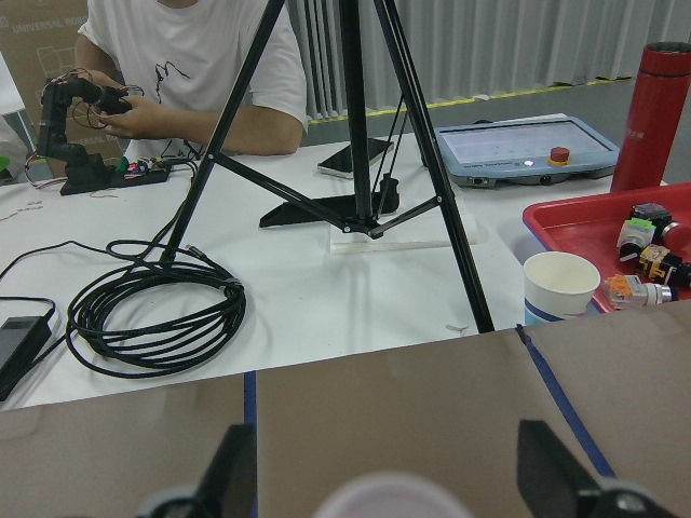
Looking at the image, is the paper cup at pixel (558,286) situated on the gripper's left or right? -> Right.
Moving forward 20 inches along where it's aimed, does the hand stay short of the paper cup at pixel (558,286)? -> No.
